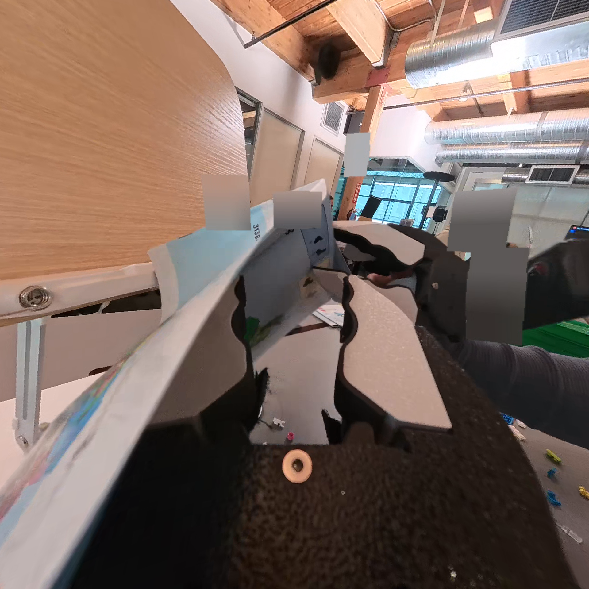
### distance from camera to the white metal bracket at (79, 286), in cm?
13 cm

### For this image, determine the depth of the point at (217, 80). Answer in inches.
11 in

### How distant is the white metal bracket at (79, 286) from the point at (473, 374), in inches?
14 in

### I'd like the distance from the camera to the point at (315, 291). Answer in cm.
20 cm

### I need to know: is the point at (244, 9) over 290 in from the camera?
no

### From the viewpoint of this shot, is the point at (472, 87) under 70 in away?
no

